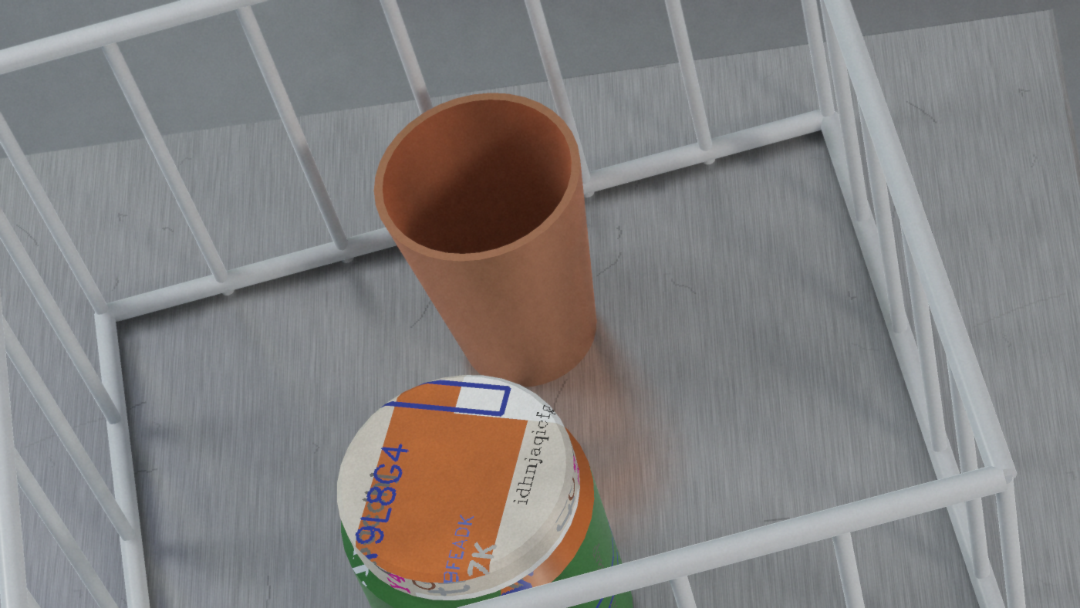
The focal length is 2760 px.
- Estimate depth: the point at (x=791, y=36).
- ~74.9 inches
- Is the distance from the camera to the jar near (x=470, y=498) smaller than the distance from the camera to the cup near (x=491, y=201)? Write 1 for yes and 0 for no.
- 1
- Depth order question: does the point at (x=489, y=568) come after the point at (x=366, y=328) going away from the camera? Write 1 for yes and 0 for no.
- 0
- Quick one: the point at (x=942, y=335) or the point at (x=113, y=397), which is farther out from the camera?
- The point at (x=113, y=397)
